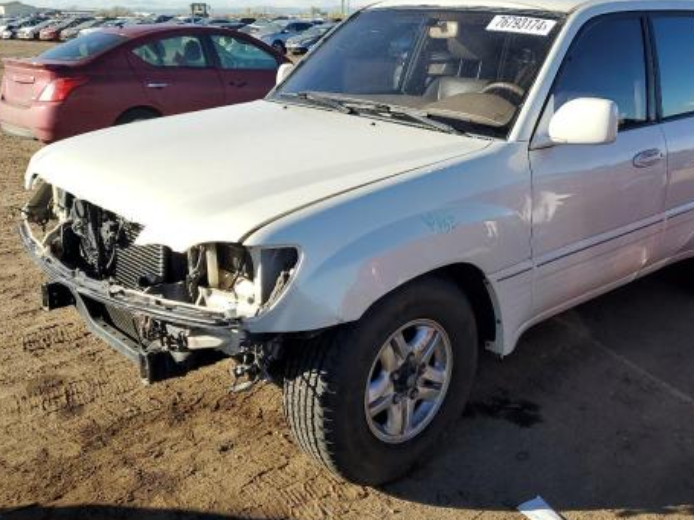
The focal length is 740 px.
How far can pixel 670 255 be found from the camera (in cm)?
429

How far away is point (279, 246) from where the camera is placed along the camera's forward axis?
2456 mm

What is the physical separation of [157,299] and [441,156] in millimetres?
1254

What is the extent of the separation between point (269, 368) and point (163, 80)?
6495 mm

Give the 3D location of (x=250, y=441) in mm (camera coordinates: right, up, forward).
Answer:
(-432, -822, 3405)

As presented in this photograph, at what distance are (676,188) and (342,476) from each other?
8.22 feet

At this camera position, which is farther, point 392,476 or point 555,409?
point 555,409

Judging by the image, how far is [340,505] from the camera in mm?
2999

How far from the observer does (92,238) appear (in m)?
3.13

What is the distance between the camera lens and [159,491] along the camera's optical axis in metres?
3.08

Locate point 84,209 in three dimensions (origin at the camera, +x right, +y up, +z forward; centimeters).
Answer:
(-110, 21, 317)

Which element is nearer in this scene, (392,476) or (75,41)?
(392,476)

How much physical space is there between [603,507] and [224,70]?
732 centimetres

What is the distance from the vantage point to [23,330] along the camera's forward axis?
4461 mm

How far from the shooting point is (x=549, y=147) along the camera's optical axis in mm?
3240

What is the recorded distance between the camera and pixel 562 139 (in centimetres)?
309

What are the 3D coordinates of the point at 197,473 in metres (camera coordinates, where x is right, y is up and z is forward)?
(-0.63, -0.90, 3.19)

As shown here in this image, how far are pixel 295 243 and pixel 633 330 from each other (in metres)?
2.94

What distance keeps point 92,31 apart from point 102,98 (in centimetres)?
149

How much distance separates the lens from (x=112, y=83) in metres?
8.19

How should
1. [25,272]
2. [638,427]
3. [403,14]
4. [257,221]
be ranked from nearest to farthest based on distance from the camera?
[257,221], [638,427], [403,14], [25,272]

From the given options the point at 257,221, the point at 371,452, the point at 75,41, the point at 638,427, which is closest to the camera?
the point at 257,221

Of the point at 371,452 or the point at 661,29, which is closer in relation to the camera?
the point at 371,452
